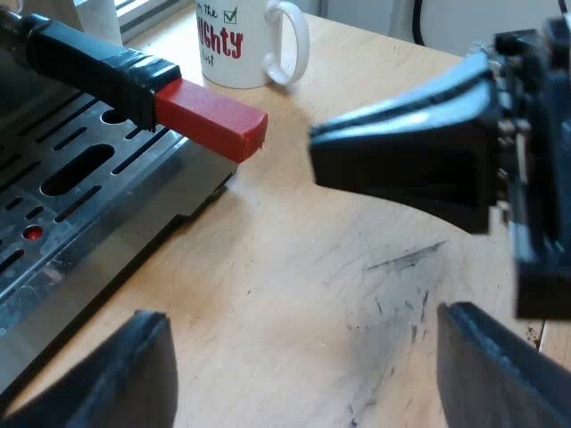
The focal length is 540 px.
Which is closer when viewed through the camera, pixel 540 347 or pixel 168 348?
pixel 168 348

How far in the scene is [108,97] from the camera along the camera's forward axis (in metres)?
0.25

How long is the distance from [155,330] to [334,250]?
0.940 ft

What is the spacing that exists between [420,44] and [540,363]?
1.46m

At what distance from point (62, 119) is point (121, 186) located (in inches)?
3.40

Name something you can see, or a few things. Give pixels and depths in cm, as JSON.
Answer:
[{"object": "white mug", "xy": [241, 36], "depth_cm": 48.7}, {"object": "pale wall", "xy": [500, 22], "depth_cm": 129.0}, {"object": "small red glint", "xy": [32, 234], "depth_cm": 30.6}, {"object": "bench", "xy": [285, 294], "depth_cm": 35.5}]

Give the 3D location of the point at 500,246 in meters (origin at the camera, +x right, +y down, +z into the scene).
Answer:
(0.152, 0.014, 0.398)

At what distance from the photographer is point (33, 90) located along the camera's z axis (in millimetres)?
388

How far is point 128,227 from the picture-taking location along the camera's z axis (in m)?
0.33

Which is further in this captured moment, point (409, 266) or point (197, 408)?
point (409, 266)

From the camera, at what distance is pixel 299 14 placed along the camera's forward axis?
1.540ft

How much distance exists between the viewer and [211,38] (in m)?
0.50

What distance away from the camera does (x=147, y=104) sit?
241 millimetres

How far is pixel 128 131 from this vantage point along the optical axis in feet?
1.22

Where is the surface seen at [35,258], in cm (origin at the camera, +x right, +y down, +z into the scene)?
(-13.8, 1.6, 29.2)

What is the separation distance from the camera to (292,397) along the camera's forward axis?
30.6 centimetres

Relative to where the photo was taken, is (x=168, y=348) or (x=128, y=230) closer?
(x=168, y=348)
